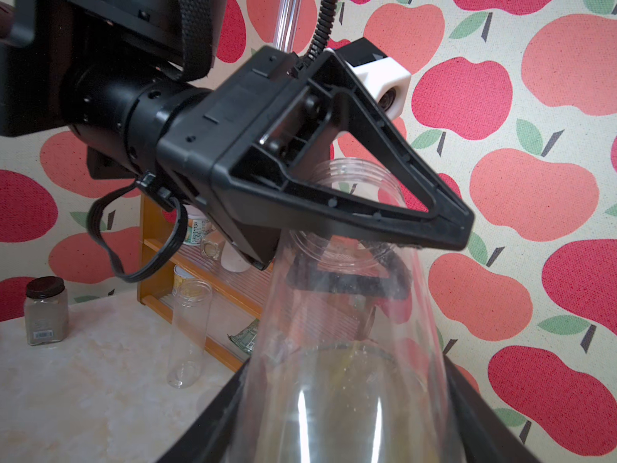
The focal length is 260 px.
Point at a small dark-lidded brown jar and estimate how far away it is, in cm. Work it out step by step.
Position in the image: (46, 310)
Edges: (43, 276), (49, 343)
Span in the image = sqrt((49 - 43)**2 + (343 - 276)**2) = 67 px
True span ~ 11.3 cm
Depth = focal length * true span / span in the image = 260 * 11.3 / 67 = 43.9 cm
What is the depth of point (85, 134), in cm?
12.9
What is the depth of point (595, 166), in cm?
41.2
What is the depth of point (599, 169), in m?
0.41
